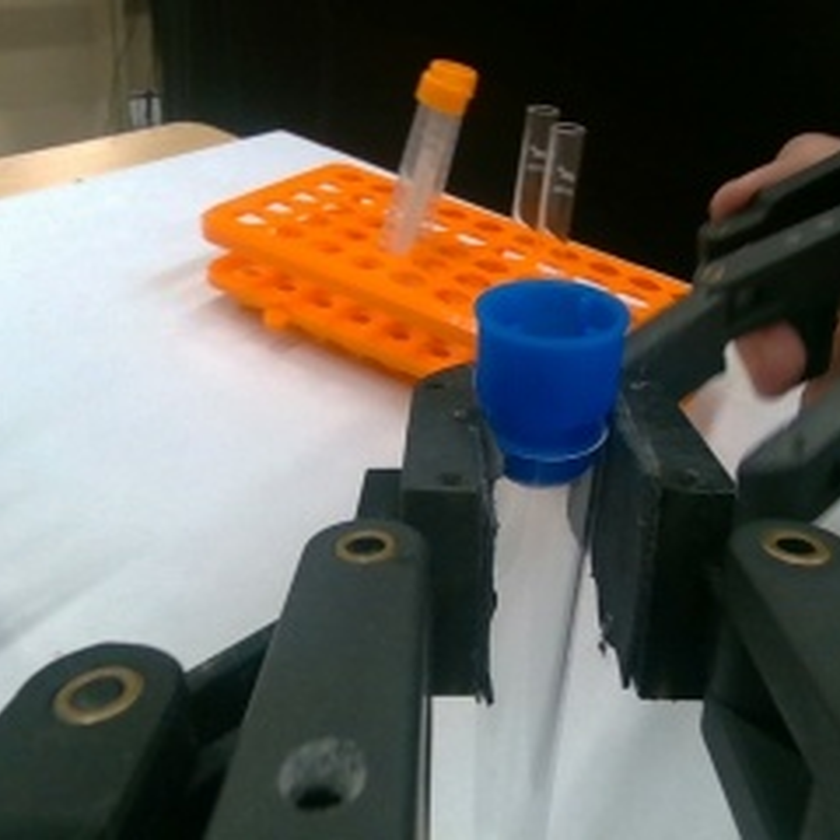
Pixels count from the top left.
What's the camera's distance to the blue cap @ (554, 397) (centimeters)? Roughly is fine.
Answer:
approximately 9 centimeters
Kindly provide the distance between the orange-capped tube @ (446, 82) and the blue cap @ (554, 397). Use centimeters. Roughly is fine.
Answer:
approximately 27 centimeters
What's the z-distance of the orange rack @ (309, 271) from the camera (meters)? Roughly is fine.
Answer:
approximately 0.35 meters
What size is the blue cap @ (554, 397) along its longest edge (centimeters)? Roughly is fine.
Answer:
approximately 3 centimeters
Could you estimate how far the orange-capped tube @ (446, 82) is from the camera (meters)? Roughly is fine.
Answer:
approximately 0.32 meters
